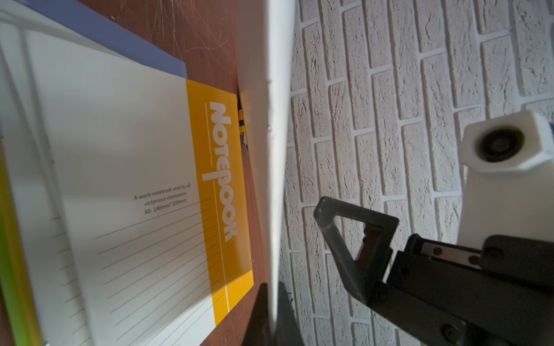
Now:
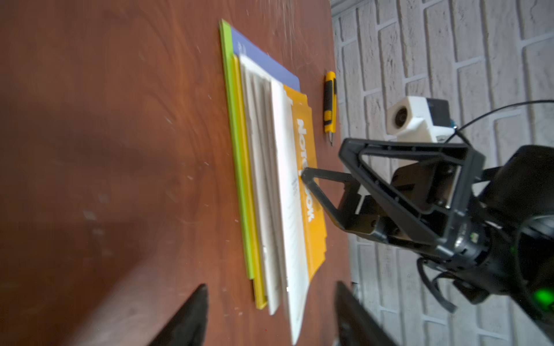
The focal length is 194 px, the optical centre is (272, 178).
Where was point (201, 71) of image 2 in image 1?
out of view
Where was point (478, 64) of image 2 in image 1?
[388, 71]
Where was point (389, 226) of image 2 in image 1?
moved
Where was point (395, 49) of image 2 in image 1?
[318, 48]
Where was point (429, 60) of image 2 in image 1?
[348, 63]
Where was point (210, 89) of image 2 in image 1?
out of view
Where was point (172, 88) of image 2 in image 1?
out of view
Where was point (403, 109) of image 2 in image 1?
moved
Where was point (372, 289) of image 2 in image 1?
[305, 296]
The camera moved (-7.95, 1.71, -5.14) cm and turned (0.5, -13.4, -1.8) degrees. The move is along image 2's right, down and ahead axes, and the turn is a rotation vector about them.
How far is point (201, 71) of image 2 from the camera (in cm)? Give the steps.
In image 1: out of view, so can't triangulate
Estimated depth ≈ 15.1 cm
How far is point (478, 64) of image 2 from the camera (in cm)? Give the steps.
In image 1: (388, 71)
Lens distortion: small, but non-square pixels can throw off triangulation
Estimated depth ≈ 39.9 cm
